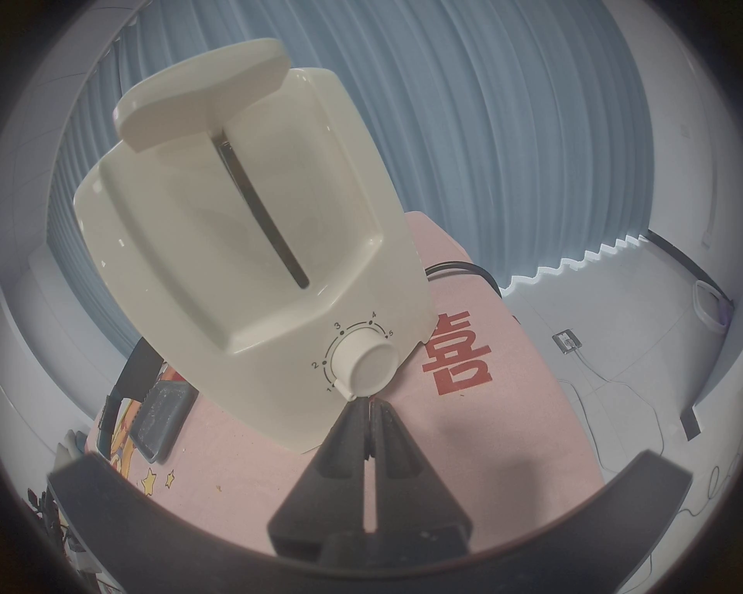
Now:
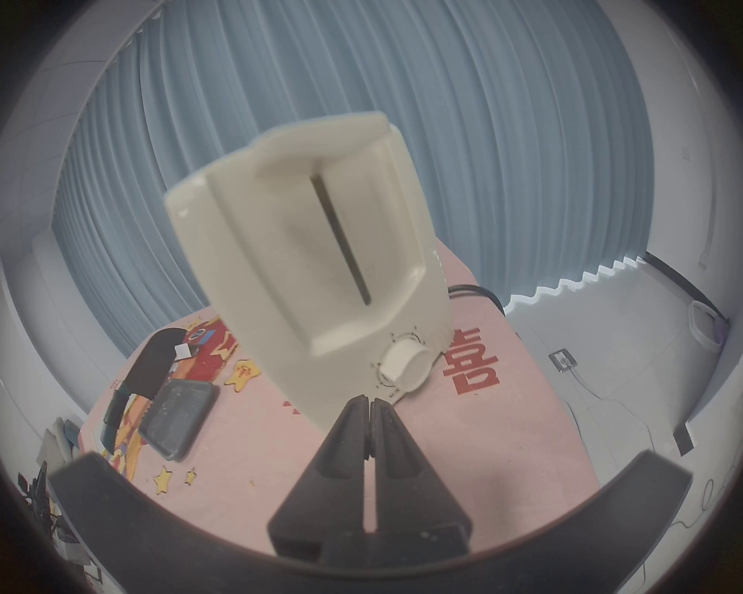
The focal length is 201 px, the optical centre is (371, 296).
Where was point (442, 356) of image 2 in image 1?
[422, 347]
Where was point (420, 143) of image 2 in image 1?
[407, 122]
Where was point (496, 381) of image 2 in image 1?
[487, 377]
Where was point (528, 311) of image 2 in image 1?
[529, 292]
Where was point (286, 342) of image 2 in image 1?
[193, 338]
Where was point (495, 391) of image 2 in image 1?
[485, 390]
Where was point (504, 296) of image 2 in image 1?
[505, 276]
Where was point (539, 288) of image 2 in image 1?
[540, 268]
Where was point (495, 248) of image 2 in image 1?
[493, 228]
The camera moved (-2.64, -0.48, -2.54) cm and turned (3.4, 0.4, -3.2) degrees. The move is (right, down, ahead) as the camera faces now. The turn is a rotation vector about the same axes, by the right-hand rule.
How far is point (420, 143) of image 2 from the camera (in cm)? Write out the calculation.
In image 1: (407, 122)
Lens distortion: too large to triangulate
Estimated depth: about 69.7 cm
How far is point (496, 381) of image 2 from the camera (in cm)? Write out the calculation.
In image 1: (487, 377)
Lens distortion: too large to triangulate
Estimated depth: about 12.3 cm
